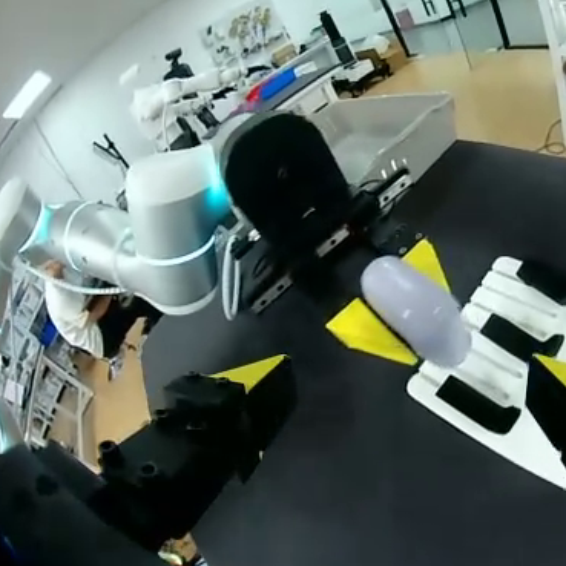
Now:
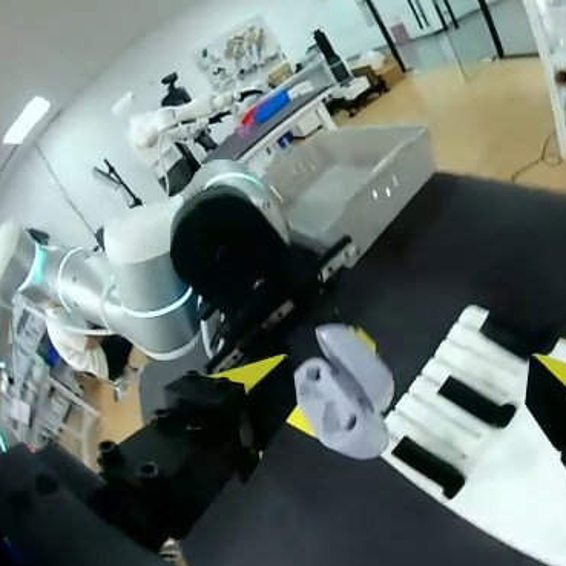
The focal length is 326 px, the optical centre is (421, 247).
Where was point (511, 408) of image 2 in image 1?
[556, 342]
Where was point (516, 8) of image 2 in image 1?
[524, 0]
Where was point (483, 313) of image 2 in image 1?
[516, 262]
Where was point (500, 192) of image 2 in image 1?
[524, 159]
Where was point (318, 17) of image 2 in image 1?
out of view
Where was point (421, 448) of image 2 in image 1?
[467, 386]
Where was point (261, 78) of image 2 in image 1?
[265, 58]
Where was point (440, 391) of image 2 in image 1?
[482, 331]
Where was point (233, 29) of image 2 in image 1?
[239, 8]
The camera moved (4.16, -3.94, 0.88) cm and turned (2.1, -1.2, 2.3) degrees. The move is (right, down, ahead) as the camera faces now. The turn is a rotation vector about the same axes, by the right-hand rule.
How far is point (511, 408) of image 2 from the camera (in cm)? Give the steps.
Match in image 1: (556, 342)
Lens distortion: too large to triangulate
Estimated depth ≈ 19.9 cm
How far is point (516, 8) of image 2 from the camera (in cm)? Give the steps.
Match in image 1: (524, 0)
Lens distortion: too large to triangulate
Estimated depth ≈ 258.4 cm
